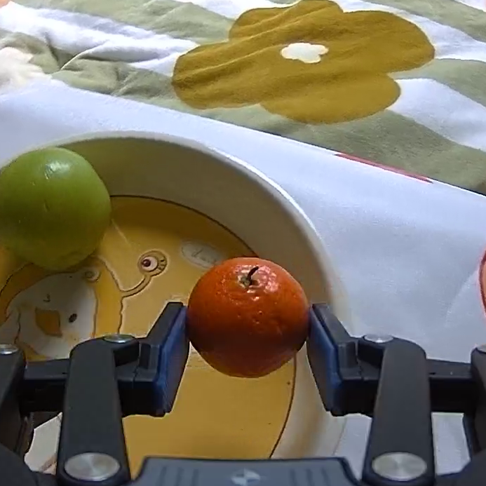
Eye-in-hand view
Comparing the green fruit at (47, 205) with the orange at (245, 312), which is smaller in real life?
orange
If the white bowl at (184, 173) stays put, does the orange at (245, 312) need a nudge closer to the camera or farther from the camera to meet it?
farther
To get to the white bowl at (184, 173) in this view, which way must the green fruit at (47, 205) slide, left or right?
right
